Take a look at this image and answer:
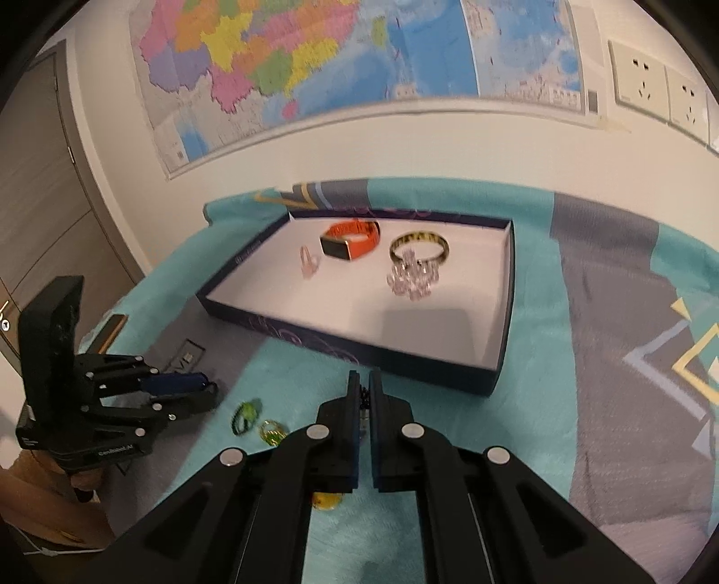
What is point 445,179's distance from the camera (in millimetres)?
322

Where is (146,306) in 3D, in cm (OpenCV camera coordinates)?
(-34.5, -0.7, 34.3)

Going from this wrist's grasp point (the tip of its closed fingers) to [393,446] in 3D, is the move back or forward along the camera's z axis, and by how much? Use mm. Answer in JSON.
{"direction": "back", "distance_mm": 55}

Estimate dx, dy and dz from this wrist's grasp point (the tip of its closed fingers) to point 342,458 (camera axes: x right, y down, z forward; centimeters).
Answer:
(-0.6, 0.6, -5.8)

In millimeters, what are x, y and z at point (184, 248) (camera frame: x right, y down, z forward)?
(-366, -129, 475)

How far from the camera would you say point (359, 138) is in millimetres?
335

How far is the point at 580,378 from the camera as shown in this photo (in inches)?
5.68

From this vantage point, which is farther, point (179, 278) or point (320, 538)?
point (179, 278)

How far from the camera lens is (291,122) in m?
0.353

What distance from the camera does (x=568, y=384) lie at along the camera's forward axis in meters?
0.145

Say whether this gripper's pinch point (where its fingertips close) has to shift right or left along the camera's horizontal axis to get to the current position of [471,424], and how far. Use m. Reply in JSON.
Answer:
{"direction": "right", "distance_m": 0.066}

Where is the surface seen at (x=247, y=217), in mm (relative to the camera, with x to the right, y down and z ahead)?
(-233, -191, 506)

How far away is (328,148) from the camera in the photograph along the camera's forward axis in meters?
0.365

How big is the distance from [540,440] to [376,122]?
0.389m

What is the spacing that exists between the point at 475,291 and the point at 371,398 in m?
0.165

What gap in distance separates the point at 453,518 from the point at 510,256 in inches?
9.14

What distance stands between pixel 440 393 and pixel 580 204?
0.968ft

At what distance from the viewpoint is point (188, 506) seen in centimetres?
4.4

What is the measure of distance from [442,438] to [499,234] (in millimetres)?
253

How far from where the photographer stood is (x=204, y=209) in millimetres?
552

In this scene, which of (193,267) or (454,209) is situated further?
(193,267)

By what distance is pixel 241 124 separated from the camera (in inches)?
15.13

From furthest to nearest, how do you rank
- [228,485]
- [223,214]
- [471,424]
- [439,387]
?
[223,214]
[439,387]
[471,424]
[228,485]

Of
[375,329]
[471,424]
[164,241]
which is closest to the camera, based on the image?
[471,424]

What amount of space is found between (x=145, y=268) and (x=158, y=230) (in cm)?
47.9

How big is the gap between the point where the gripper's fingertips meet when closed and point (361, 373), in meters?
0.064
